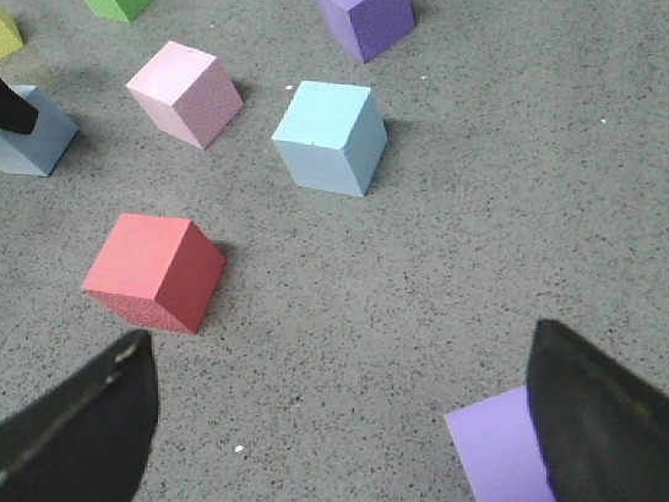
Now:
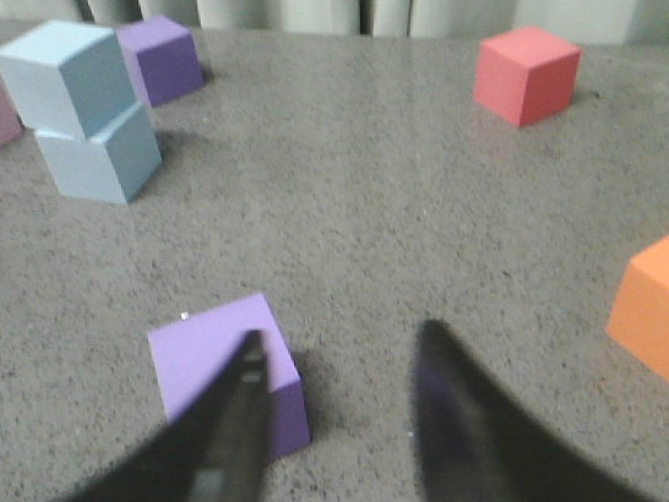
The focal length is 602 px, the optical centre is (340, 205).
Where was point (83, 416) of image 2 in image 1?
[374, 451]
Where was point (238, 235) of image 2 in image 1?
[487, 240]
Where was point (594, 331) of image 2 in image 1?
out of view
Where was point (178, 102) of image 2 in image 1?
[390, 53]
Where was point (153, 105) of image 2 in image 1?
[366, 62]
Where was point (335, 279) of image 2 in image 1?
[609, 305]
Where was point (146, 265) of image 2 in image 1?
[398, 276]
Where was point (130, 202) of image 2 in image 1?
[366, 195]
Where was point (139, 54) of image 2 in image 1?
[350, 11]
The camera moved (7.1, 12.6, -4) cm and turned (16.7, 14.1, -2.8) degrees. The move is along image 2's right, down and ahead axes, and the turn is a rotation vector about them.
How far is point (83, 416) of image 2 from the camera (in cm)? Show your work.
Match in image 1: (374, 451)
Lens distortion: small
With the camera's turn undone = (374, 451) rotated by (-16.7, -14.1, 2.8) degrees = (196, 698)
Shift in y = 698 - 416 = 282 px
Pixels from centre = 698 - 205 = 493 px
Depth = (focal length × move down - pixels from centre × move ahead) / shift = (602 × 12.6 - 493 × (-4)) / 282 = (7585.2 - (-1972)) / 282 = 9557.2 / 282 = 33.9 cm
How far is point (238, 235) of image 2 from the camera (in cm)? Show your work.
Match in image 1: (487, 240)
Lens distortion: small
With the camera's turn undone = (487, 240) rotated by (-16.7, -14.1, 2.8) degrees = (333, 425)
Shift in y = 425 - 235 = 190 px
Pixels from centre = 425 - 205 = 220 px
Depth = (focal length × move down - pixels from centre × move ahead) / shift = (602 × 12.6 - 220 × (-4)) / 190 = (7585.2 - (-880)) / 190 = 8465.2 / 190 = 44.6 cm
